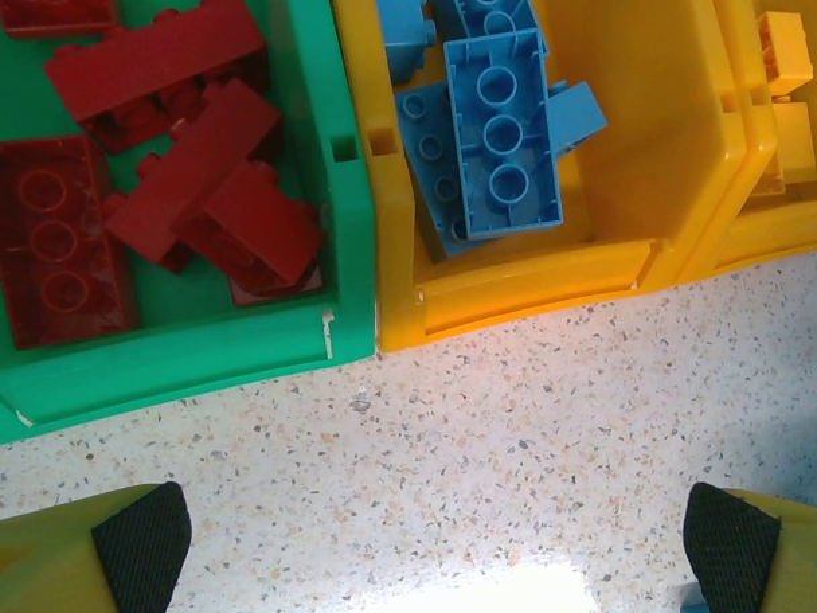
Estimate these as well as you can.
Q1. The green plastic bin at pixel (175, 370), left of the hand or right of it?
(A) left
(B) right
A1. A

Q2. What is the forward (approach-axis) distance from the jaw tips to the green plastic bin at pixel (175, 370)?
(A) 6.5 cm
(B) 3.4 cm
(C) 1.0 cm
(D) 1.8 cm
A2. A

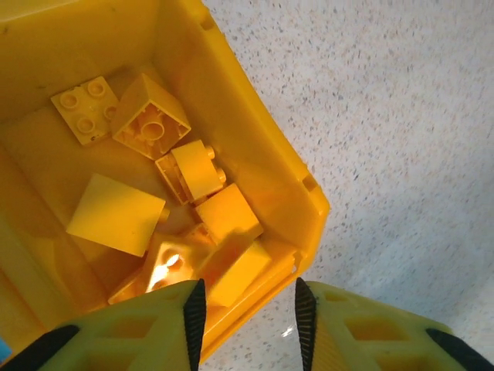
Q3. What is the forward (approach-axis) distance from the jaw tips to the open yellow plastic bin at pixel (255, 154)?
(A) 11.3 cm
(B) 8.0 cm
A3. B

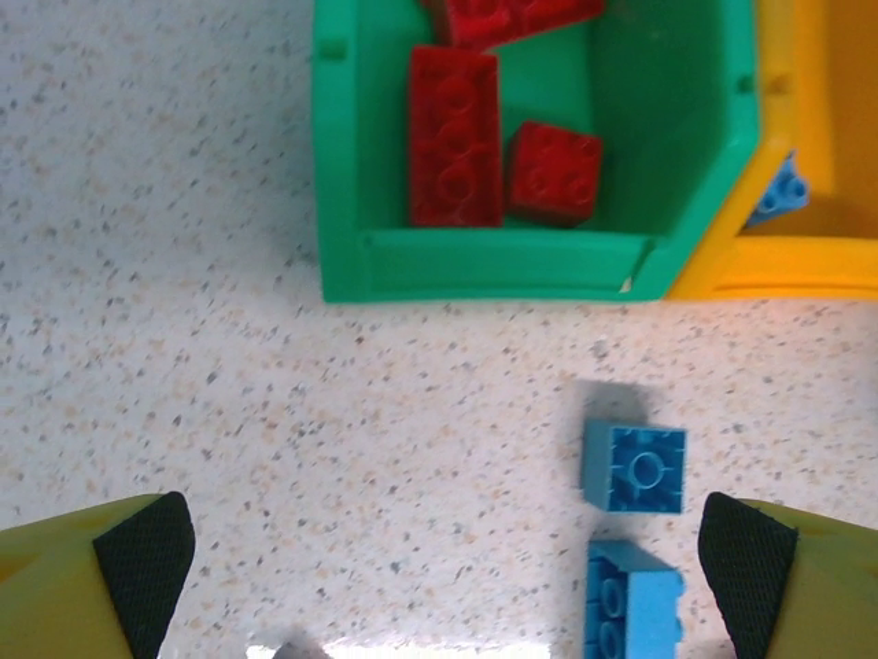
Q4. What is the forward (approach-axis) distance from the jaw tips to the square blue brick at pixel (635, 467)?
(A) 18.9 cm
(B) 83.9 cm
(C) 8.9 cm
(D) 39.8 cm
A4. C

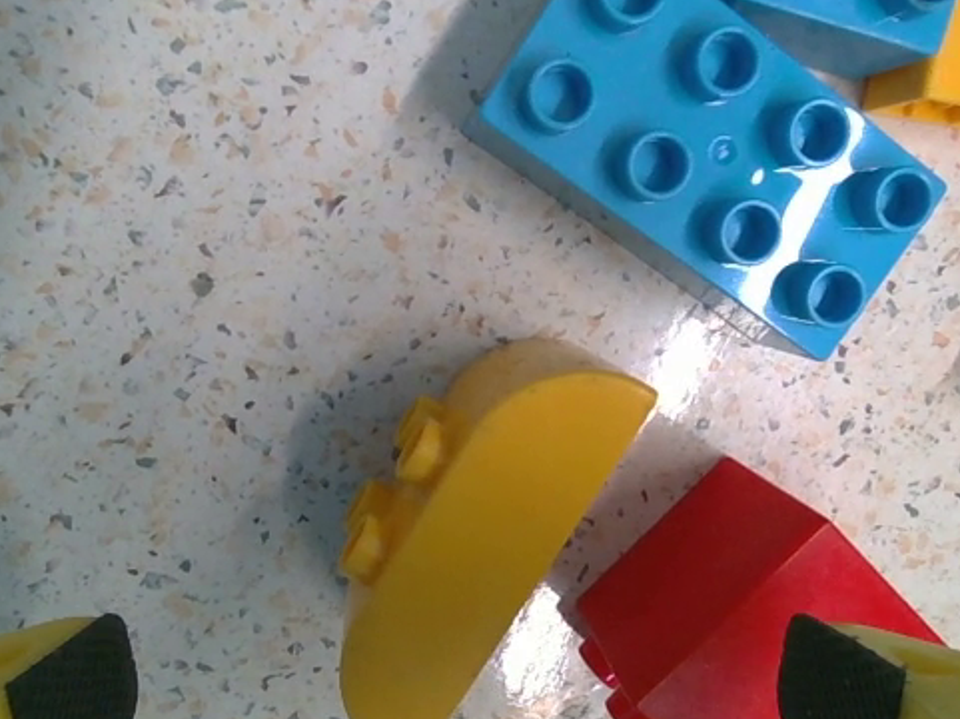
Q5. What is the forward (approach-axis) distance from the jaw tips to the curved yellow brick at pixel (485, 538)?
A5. 1.4 cm

